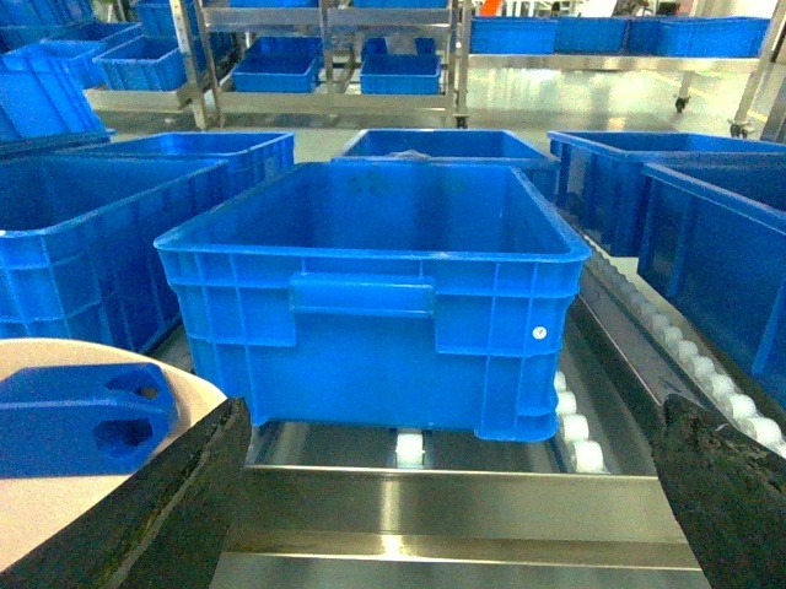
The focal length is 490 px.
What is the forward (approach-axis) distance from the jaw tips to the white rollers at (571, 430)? 241 millimetres.
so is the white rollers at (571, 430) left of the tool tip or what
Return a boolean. False
